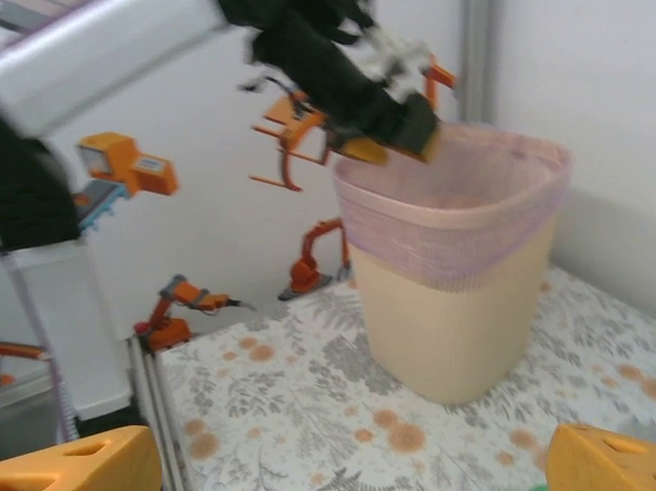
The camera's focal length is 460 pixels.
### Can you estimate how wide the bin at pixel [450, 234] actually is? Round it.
Around 25 cm, I'd say.

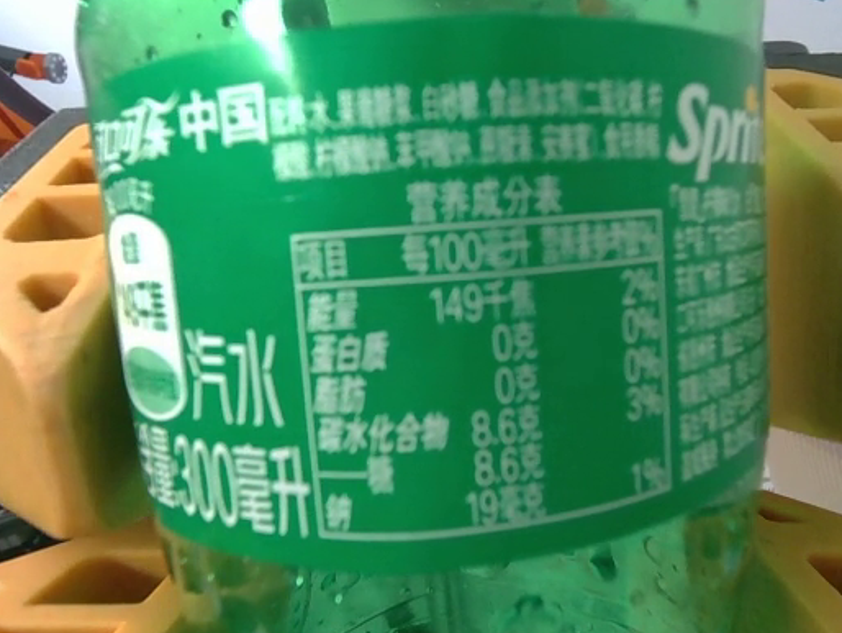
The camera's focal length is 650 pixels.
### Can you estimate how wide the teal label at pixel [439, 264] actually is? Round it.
Around 4 cm, I'd say.

